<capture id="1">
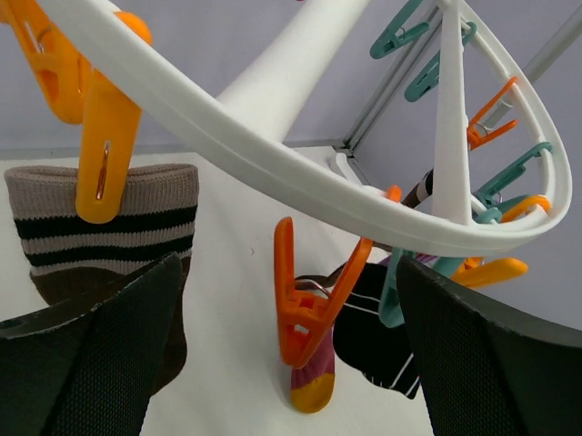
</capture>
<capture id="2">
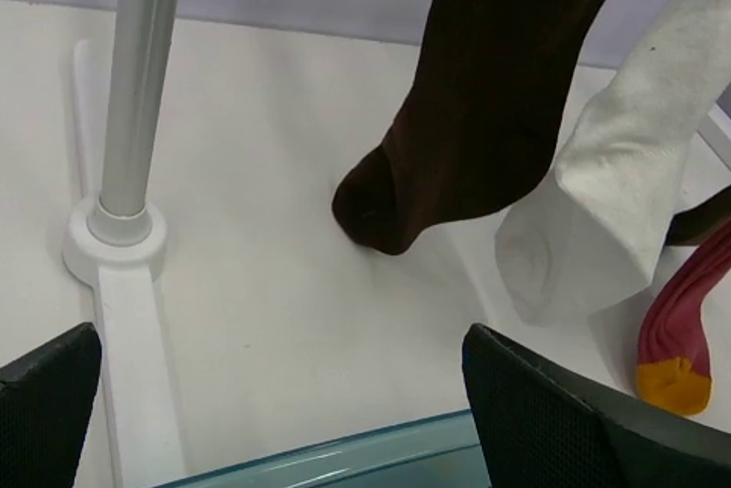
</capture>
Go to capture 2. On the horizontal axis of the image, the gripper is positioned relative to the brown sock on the left.
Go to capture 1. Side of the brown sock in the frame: left.
